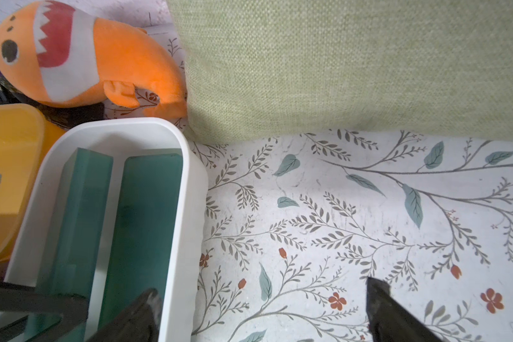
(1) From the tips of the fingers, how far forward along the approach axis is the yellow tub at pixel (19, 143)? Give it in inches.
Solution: ~9 inches
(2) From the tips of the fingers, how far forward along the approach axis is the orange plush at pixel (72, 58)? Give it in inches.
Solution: ~8 inches
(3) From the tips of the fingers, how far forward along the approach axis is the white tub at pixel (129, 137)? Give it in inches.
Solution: ~6 inches
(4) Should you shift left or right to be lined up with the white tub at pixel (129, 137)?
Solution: left
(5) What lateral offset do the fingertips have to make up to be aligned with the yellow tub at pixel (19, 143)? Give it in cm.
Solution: left by 34 centimetres
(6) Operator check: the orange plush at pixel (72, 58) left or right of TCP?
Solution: left
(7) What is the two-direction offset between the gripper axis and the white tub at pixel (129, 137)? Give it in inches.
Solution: left by 5 inches, then up by 1 inch
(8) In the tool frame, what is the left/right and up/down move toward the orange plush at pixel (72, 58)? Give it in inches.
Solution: left by 8 inches, then up by 4 inches
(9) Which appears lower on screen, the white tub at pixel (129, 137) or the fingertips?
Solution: the fingertips
